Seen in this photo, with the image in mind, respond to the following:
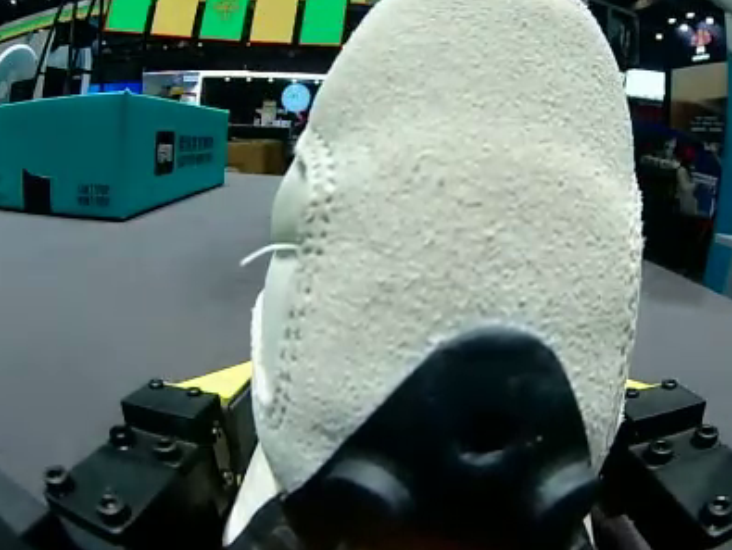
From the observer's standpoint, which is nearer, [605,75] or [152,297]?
[605,75]

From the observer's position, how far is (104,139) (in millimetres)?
346

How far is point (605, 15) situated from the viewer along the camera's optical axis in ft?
6.343

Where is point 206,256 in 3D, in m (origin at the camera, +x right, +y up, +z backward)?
(-0.131, 0.012, -0.303)

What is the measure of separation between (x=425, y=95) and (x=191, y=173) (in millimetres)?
590

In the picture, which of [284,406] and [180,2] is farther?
[180,2]

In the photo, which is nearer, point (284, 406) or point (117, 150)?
point (284, 406)

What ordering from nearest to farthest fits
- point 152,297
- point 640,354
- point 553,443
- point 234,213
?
point 553,443, point 640,354, point 152,297, point 234,213

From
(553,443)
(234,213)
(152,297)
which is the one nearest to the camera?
(553,443)

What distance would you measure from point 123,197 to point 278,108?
14.839 feet

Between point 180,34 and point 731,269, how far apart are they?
5.906m

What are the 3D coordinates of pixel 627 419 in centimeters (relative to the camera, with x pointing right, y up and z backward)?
(5.1, -3.1, -6.3)

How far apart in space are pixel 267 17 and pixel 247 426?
18.071 feet

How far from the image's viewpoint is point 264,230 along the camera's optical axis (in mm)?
403

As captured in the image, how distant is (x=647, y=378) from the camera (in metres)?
0.154

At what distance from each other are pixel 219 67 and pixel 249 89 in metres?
0.621

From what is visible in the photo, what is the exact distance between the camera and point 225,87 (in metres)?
4.310

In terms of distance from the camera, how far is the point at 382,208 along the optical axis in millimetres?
53

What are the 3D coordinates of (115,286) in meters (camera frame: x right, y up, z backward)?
(-0.167, -0.013, -0.223)

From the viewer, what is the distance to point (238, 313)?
0.213 meters

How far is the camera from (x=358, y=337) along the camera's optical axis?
2.08 inches

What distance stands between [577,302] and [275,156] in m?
3.692

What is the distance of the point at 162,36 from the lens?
13.496ft
